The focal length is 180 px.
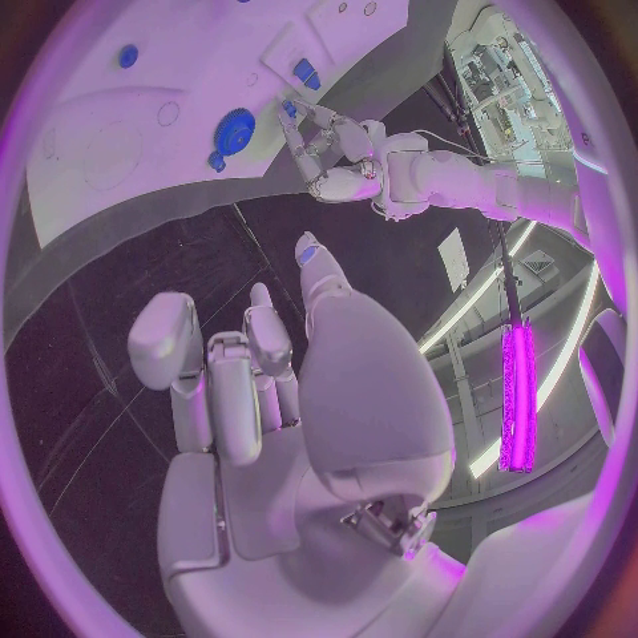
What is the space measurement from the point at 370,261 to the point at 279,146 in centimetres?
73.7

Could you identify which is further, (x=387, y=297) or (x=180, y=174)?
(x=387, y=297)

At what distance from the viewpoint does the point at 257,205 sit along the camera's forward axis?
0.82 metres

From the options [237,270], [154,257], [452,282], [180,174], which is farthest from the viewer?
[452,282]

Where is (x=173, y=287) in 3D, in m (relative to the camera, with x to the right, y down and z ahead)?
(-0.539, -0.093, 0.567)

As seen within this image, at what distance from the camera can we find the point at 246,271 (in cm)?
84.0

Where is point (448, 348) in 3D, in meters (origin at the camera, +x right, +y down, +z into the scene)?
(2.051, 0.377, 2.266)

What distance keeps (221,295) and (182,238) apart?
26.9cm

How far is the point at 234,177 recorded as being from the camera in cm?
27.6

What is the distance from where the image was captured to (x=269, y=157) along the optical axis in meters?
0.30

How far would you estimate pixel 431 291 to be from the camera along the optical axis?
98.0 centimetres

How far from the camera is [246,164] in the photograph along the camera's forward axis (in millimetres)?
270

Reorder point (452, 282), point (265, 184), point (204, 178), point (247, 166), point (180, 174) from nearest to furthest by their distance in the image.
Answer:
point (180, 174), point (204, 178), point (247, 166), point (265, 184), point (452, 282)

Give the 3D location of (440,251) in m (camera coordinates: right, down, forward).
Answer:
(0.776, -0.323, 0.910)

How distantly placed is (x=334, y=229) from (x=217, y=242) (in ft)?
1.88

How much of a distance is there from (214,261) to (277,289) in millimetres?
351

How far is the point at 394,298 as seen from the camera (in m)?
1.00

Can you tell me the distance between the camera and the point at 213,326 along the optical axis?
67.7 cm

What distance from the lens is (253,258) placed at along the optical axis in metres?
0.88

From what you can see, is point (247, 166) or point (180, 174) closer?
point (180, 174)

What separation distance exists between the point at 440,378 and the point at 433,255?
6.373 ft

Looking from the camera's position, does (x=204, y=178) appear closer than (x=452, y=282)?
Yes

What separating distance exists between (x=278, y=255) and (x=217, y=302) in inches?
14.76
